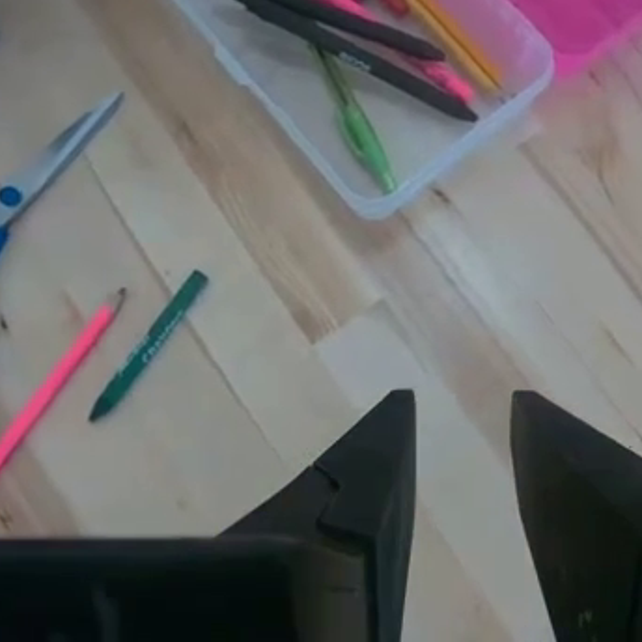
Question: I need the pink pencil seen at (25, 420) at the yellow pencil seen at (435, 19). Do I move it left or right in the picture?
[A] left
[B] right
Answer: B

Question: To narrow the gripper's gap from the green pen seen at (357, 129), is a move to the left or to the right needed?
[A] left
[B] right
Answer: A

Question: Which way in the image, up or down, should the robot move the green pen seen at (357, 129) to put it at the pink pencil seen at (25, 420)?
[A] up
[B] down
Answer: B

